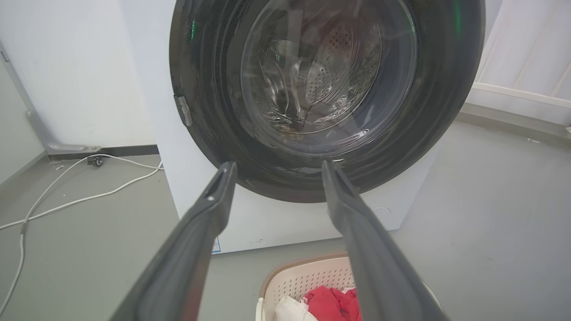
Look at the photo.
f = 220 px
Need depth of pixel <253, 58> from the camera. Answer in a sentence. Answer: Looking through the camera, pixel <253, 58> is about 13.7 in away.
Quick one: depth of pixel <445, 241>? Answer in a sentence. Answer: The camera depth at pixel <445, 241> is 25.8 in.
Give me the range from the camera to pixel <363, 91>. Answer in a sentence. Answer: The distance between the lens and pixel <363, 91> is 17.5 in.
